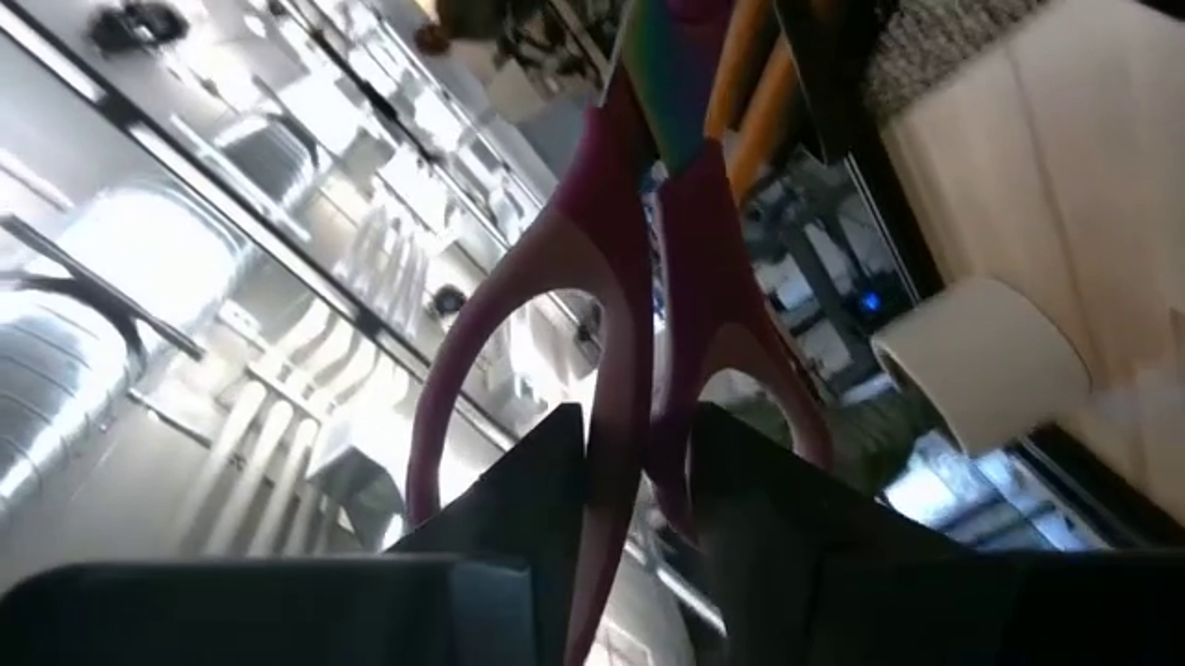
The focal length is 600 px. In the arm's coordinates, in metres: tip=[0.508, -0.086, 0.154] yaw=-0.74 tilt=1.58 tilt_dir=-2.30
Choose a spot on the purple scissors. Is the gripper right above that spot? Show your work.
Purple scissors: at (630, 352)
Going straight down, the gripper lands at: (745, 364)
Gap right in the image ~ -0.017 m
Gap up in the image ~ 0.006 m
Image right, in the arm's axes = (cos(yaw), sin(yaw)) = (cos(-0.74), sin(-0.74)) = (0.738, -0.674)
Image up, in the arm's axes = (-sin(yaw), cos(yaw)) = (0.674, 0.738)
Move = gap right * image right + gap up * image up = -0.017 * (0.738, -0.674) + 0.006 * (0.674, 0.738) = (-0.009, 0.016) m
Goal = tip + move = (0.508, -0.086) + (-0.009, 0.016) = (0.499, -0.070) m
Distance to move = sqrt((-0.009)**2 + 0.016**2) = 0.018 m
Lined up (within 0.02 m)? 0.018 < 0.02, so yes
